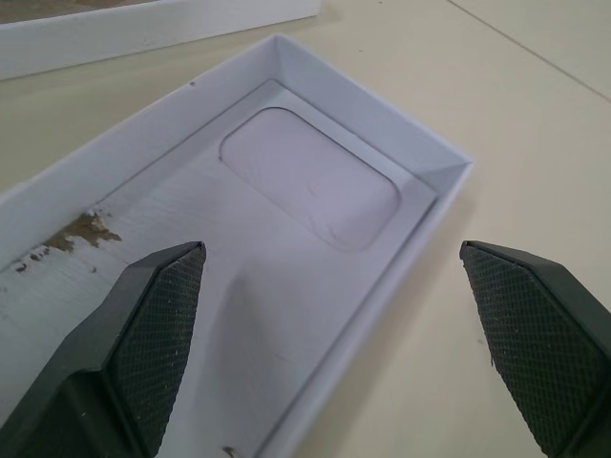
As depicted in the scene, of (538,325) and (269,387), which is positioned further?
(269,387)

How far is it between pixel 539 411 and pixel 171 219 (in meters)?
0.110

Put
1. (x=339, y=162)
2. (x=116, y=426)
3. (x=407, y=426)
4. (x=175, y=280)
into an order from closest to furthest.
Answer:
(x=116, y=426), (x=175, y=280), (x=407, y=426), (x=339, y=162)

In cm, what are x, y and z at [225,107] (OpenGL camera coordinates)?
(-3.1, 5.0, -15.6)

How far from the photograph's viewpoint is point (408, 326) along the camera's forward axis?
4.85 inches

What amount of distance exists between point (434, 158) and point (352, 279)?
2.35 inches

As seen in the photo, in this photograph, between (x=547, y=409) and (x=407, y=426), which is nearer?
(x=547, y=409)

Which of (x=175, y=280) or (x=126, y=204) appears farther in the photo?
(x=126, y=204)

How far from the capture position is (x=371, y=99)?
147 millimetres

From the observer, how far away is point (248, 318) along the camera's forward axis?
11.2 centimetres

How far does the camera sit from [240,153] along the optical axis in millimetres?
148

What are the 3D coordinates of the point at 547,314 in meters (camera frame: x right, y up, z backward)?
(0.045, -0.016, -0.067)

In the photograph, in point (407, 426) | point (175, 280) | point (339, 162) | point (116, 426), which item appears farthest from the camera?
point (339, 162)

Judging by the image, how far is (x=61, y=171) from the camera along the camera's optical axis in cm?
10.7

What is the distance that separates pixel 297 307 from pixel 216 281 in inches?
1.04

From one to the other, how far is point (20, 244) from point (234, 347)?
6.9 centimetres

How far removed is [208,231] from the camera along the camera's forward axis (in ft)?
0.413

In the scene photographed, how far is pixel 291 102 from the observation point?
0.547 feet

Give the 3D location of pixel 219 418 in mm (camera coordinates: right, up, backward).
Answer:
(-21, -49, -96)

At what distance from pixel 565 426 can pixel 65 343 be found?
0.084 metres

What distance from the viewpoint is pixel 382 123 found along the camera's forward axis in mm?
151

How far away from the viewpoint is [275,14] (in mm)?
199

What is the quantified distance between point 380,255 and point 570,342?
75 millimetres
